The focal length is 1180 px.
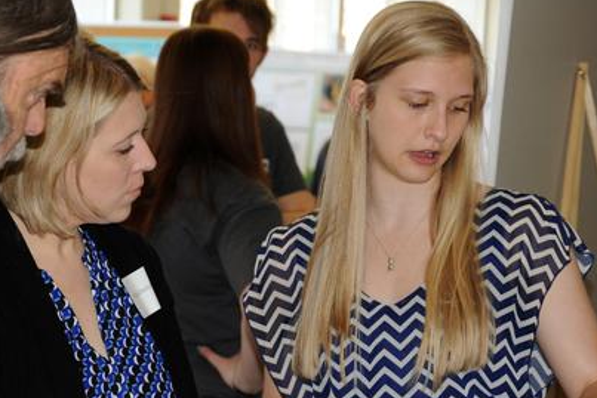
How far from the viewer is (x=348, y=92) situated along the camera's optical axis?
210cm

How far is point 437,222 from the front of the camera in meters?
2.05

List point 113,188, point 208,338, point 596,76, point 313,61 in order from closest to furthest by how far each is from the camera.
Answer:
point 113,188 → point 208,338 → point 596,76 → point 313,61

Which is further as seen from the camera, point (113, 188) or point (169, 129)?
point (169, 129)

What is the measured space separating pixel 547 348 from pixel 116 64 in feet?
2.78

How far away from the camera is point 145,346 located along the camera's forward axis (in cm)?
191

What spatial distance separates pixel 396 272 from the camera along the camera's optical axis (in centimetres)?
204

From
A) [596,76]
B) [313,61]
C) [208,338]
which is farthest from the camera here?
[313,61]

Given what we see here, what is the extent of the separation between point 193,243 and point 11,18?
146 cm

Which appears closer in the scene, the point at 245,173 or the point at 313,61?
the point at 245,173

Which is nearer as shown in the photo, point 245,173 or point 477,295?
point 477,295

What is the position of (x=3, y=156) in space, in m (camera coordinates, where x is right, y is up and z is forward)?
(-0.35, 0.05, 1.39)

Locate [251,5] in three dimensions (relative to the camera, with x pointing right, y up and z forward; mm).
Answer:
(-158, 646, 3936)

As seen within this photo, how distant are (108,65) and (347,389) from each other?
67cm

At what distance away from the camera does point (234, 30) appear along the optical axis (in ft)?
12.9

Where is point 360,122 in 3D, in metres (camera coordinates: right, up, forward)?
(0.11, 0.14, 2.10)

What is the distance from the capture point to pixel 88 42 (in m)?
1.93

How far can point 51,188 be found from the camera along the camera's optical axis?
6.06 feet

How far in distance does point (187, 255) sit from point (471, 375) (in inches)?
38.5

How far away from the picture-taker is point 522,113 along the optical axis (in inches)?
122

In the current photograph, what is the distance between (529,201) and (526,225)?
0.20ft

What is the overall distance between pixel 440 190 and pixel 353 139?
178 millimetres

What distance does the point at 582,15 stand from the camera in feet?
10.7
